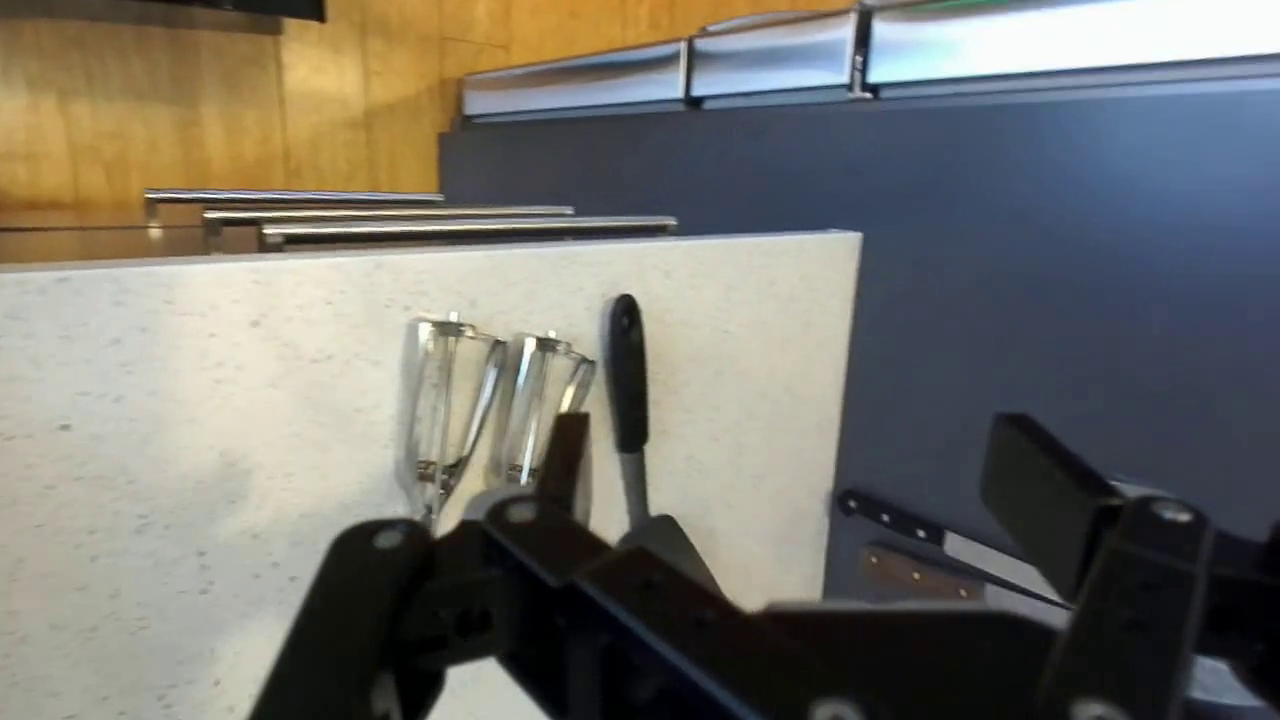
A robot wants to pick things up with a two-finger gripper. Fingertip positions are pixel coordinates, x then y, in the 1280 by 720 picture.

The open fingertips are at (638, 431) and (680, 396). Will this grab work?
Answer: No

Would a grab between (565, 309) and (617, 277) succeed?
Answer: No

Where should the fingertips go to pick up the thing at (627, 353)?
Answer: [[590, 410], [657, 377]]

